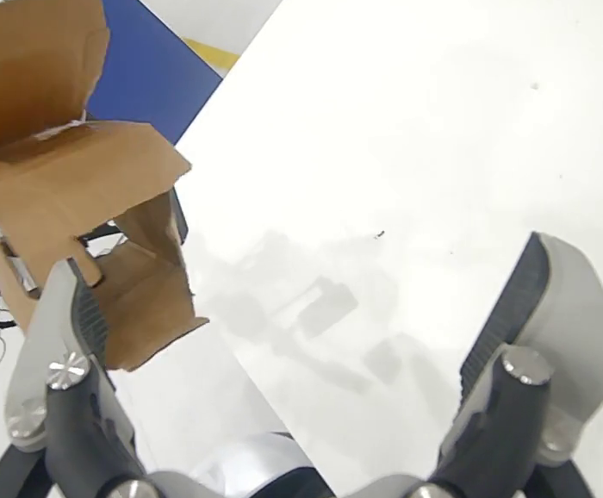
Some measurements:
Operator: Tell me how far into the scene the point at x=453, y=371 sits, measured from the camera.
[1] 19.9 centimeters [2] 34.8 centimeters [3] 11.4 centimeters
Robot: 2
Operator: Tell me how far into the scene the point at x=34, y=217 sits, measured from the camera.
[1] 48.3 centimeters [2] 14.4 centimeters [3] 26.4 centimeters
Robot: 2
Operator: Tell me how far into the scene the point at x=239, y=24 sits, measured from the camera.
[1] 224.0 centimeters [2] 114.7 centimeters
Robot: 1
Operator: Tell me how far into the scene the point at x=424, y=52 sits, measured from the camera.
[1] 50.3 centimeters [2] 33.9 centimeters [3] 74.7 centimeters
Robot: 1
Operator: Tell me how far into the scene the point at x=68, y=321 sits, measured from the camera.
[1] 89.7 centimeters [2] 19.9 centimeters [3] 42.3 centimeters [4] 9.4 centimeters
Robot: 4
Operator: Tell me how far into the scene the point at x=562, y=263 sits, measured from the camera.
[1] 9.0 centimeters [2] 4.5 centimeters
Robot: 1
